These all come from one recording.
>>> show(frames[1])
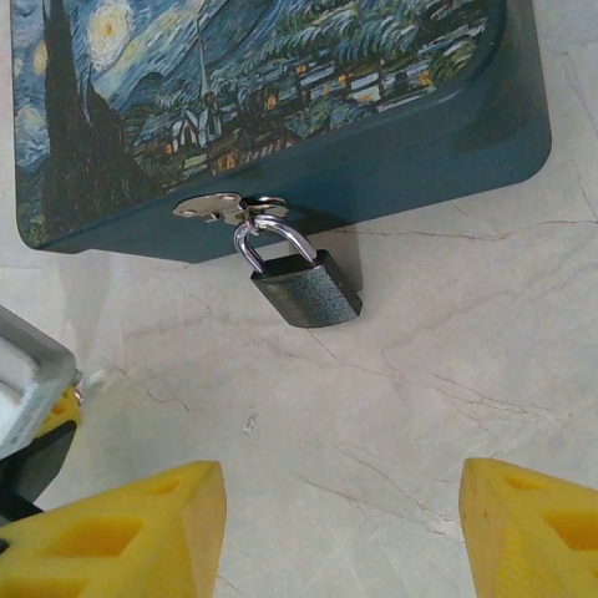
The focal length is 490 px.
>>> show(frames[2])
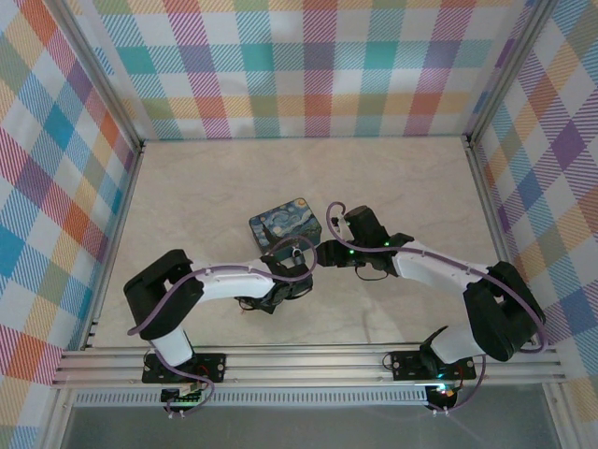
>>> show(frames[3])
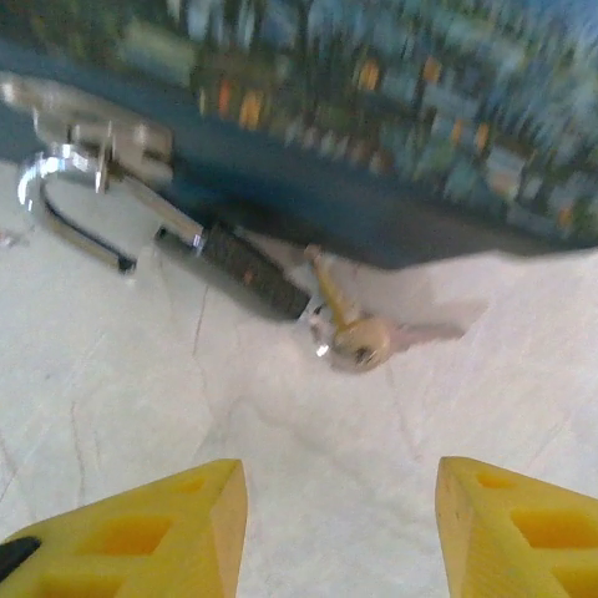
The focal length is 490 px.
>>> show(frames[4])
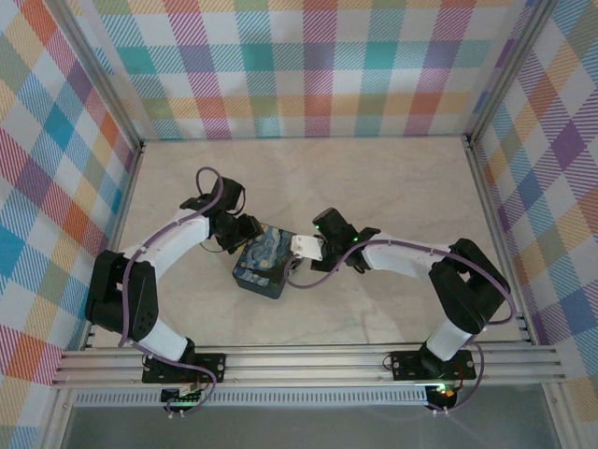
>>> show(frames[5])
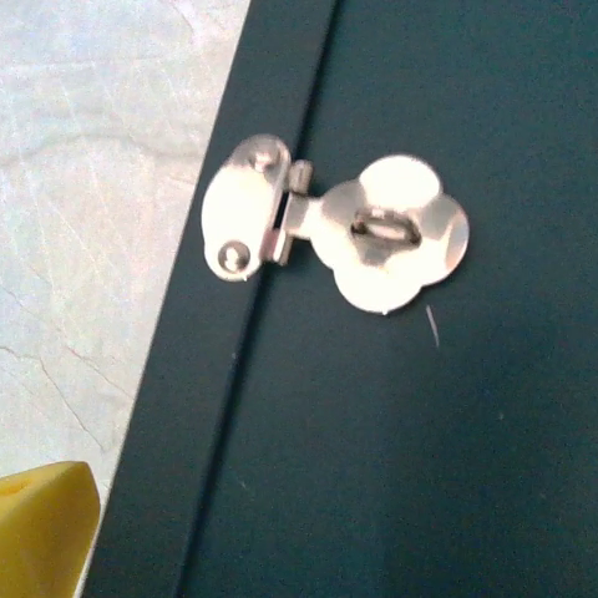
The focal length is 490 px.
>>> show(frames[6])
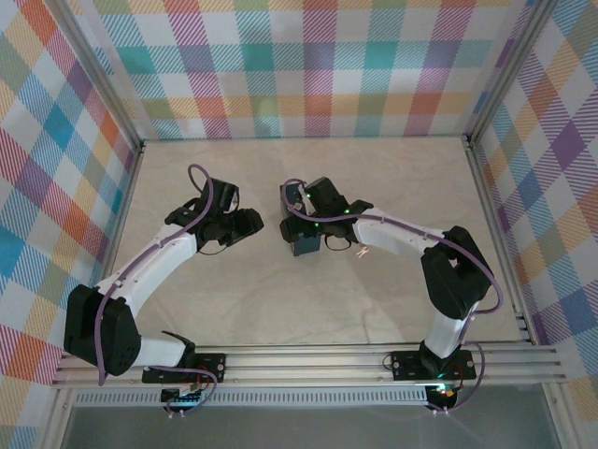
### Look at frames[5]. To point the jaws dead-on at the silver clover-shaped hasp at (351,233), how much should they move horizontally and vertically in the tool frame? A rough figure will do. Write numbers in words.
right: zero centimetres, up: five centimetres

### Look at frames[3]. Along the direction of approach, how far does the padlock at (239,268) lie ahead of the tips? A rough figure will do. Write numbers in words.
three centimetres

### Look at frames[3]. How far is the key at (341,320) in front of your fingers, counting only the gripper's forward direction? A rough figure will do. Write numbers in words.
six centimetres

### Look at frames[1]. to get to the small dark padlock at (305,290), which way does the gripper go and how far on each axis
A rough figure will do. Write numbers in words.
left: one centimetre, up: zero centimetres, forward: eight centimetres

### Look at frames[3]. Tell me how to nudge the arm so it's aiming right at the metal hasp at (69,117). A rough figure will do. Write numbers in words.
left: four centimetres, up: seven centimetres

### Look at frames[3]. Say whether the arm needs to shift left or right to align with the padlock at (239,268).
left

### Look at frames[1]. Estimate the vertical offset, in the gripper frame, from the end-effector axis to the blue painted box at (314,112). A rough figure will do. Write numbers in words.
up: six centimetres

